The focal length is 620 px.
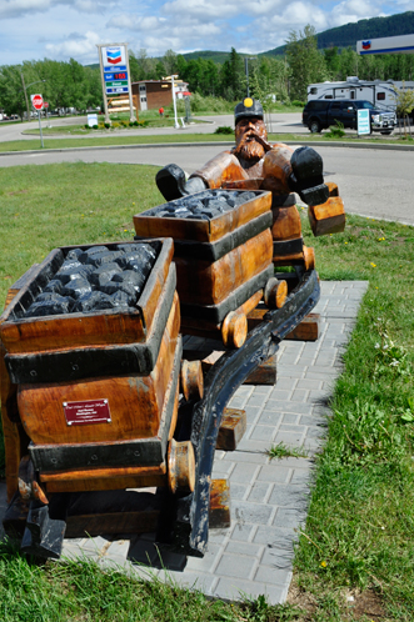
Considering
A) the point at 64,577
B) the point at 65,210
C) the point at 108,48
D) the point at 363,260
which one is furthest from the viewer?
the point at 108,48

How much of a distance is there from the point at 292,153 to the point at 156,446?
8.73ft

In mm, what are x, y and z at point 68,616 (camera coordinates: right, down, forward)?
(-568, 1251, 2472)

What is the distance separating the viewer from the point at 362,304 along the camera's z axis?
5.74 m

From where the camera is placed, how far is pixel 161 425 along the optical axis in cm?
228

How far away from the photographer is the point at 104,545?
2.87m

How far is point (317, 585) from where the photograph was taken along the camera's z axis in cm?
254

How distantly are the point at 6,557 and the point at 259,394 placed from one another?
6.54 feet

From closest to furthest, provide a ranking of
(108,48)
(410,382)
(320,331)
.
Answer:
1. (410,382)
2. (320,331)
3. (108,48)

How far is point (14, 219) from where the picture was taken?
11518 millimetres

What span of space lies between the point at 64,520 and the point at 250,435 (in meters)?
1.37

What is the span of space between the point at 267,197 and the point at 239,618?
2.32 meters

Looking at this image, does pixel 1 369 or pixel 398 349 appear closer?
pixel 1 369

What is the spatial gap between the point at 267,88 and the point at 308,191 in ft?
88.5

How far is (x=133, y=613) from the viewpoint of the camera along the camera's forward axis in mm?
2422

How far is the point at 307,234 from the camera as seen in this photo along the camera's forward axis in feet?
28.8

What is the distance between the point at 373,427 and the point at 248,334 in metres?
0.90

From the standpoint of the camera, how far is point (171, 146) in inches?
967

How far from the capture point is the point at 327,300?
5.91m

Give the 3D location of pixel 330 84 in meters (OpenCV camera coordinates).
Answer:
(6.21, -11.37, 31.35)

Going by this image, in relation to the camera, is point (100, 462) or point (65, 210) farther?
point (65, 210)

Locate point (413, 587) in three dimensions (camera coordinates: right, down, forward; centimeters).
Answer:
(84, 113, 247)

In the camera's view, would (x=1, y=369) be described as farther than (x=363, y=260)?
No
